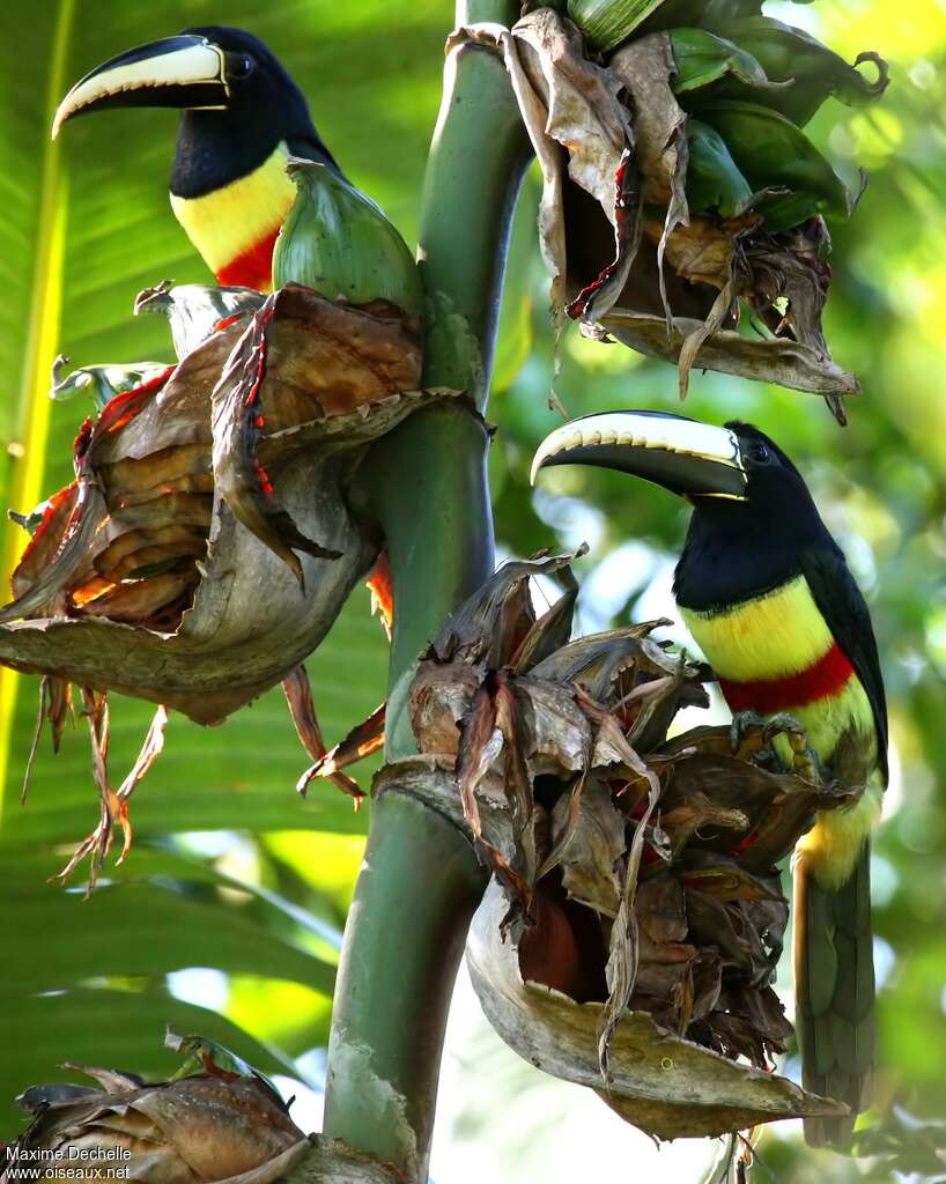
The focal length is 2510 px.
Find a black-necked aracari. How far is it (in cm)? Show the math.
Pixel: (769, 672)
Edge pixels: (699, 423), (864, 1103)
Apparent span = sqrt((864 - 699)**2 + (1103 - 423)**2) = 700 px
Actual span ~ 36.0 cm
Distance from the camera = focal length * actual span / apparent span = 2510 * 36.0 / 700 = 129.1 cm
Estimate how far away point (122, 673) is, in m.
0.85
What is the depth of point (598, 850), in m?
0.82
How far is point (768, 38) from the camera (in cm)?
92.0
